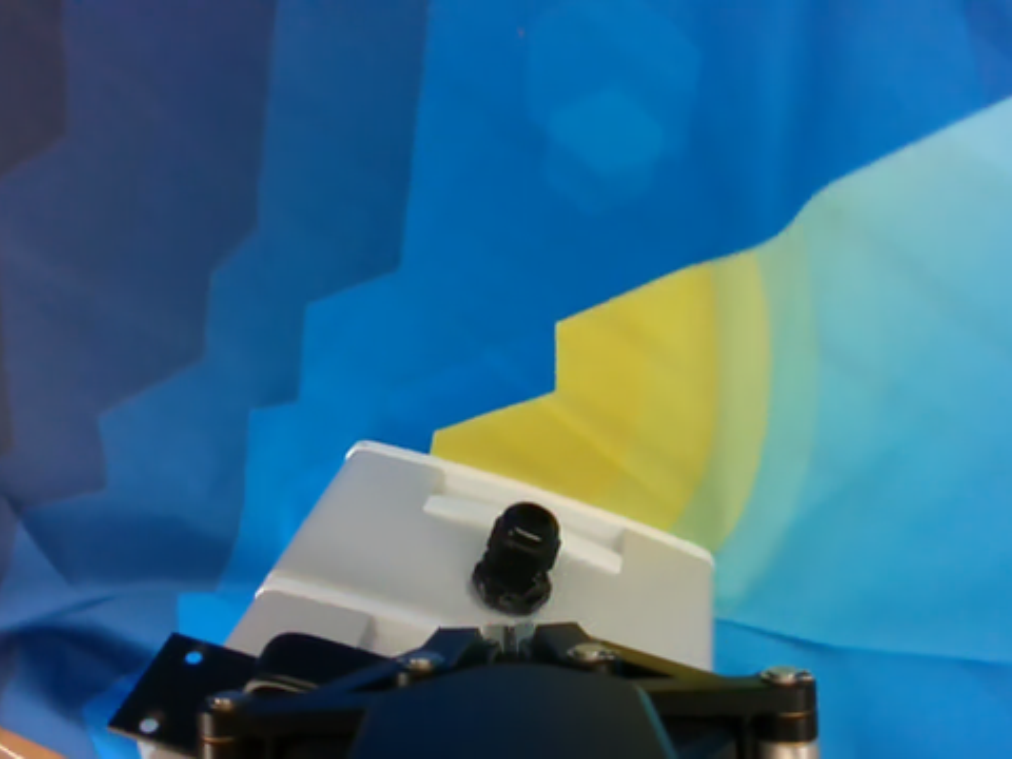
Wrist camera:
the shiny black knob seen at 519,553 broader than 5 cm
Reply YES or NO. NO
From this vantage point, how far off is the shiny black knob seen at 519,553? approximately 34.8 cm
